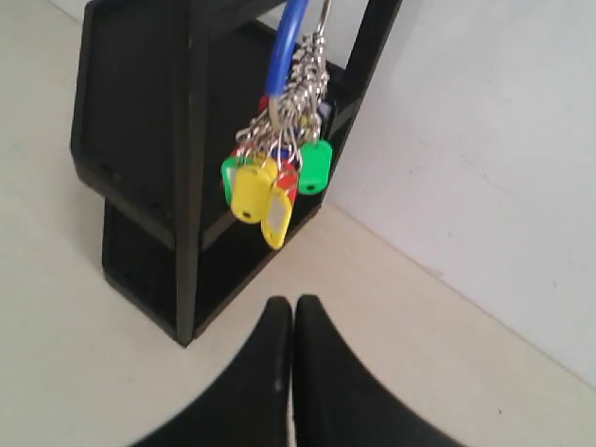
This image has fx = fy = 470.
What's the straight distance from the spot at pixel x=448, y=287 over to the spot at pixel x=30, y=19, in cm? Just the number.
65.5

Identify the one closer to the camera: the spot at pixel x=484, y=412 or the spot at pixel x=30, y=19.
spot at pixel x=484, y=412

What's the depth of the spot at pixel x=318, y=208 in this frame, in cm? Just the number.
53.4

Nearer to camera: the spot at pixel x=362, y=107, or the spot at pixel x=448, y=287?
spot at pixel x=362, y=107

what is distance of the spot at pixel x=378, y=139 to the camera
Measure in cm. Just the number.
44.5

What distance separates the spot at pixel x=318, y=208 from the spot at pixel x=484, y=412, in cm? Just the number.
25.8

How far away does the spot at pixel x=103, y=312 sit from the point where this was shot, in cm? Just the number.
42.1

